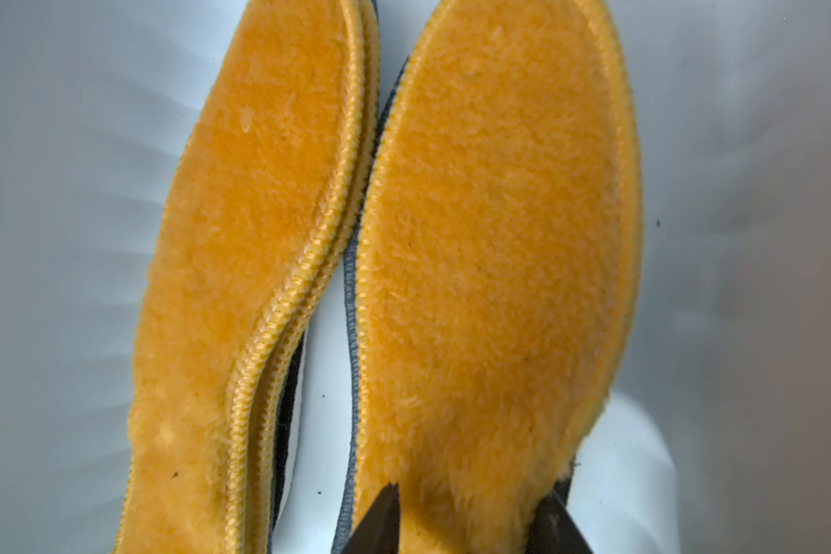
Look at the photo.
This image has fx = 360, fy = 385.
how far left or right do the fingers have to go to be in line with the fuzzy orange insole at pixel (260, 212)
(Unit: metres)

Left 0.069 metres

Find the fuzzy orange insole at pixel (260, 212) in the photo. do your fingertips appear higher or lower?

Lower

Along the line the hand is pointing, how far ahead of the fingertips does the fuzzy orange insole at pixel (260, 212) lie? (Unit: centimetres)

Around 5.5 centimetres

